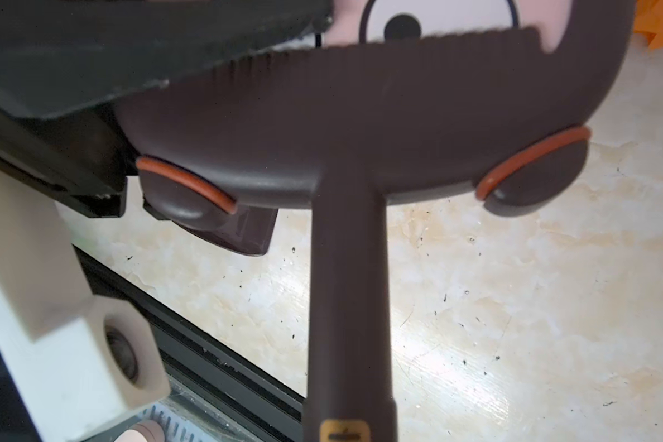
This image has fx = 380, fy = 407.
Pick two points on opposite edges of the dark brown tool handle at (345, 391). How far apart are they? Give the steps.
True size ≈ 1.8 cm
Edges: (307, 392), (391, 391)
Apparent size = √((391 − 307)² + (392 − 391)²) = 84 px
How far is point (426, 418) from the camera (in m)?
0.322
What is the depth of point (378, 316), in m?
0.083
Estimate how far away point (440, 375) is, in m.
0.314
